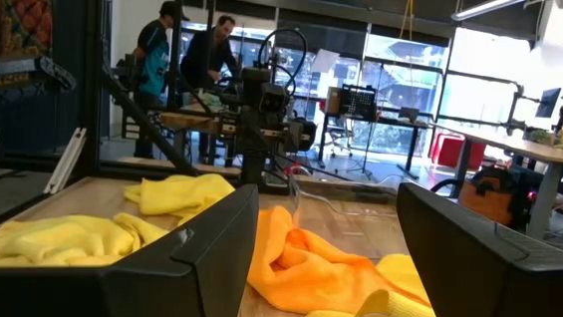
> If the camera had to face the yellow towel seen at 395,311 squarely, which way would it rotate, left or right?
[A] left [B] right
B
> Say the yellow towel seen at 395,311 is blown rightward. Does it drift toward the middle or the edge of the image?
[A] the edge [B] the middle
A
